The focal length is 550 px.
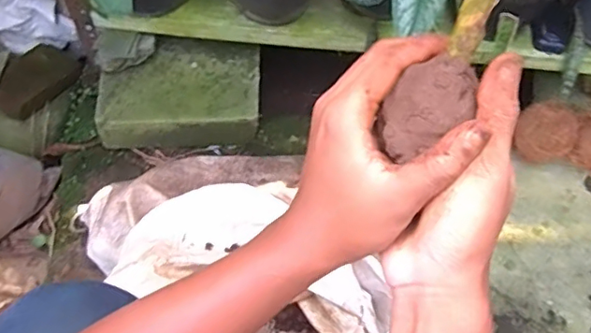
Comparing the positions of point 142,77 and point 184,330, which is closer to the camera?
point 184,330

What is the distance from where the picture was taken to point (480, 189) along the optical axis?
284 millimetres

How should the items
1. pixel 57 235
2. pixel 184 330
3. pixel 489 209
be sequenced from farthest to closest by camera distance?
pixel 57 235, pixel 184 330, pixel 489 209

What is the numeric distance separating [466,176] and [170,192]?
1.892ft

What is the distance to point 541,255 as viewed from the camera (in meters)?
0.911

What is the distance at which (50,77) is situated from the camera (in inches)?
38.20

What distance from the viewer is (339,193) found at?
1.041 ft

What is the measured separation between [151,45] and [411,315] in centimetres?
72.3

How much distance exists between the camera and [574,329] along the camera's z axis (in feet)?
2.833

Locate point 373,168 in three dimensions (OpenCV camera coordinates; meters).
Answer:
(0.043, 0.001, 0.307)

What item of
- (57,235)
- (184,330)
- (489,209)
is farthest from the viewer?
(57,235)

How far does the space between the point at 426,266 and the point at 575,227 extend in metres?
0.751

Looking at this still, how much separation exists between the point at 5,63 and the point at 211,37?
14.01 inches

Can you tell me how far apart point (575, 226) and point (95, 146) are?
81.9 cm

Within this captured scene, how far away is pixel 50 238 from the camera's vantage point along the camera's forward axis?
891 millimetres

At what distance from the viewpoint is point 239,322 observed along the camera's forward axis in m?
0.332

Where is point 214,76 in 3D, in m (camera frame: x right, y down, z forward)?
(-0.138, -0.153, 0.942)

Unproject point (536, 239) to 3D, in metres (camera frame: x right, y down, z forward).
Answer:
(0.400, 0.123, 0.922)

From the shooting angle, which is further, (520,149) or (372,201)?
(520,149)

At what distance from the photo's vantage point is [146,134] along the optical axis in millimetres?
907

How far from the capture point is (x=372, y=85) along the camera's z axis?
1.027ft

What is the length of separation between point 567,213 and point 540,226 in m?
0.058
